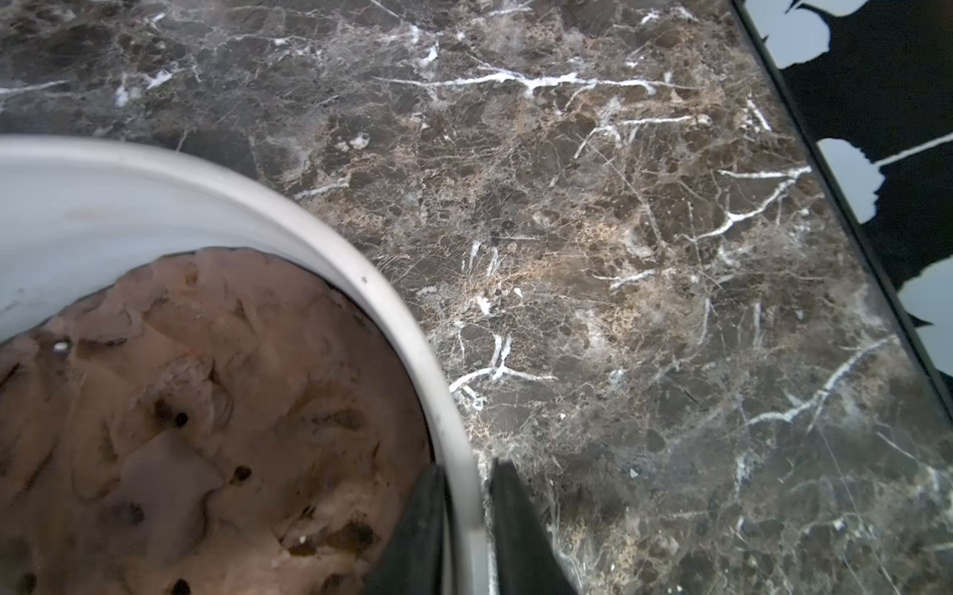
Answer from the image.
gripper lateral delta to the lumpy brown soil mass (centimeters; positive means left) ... 9.0
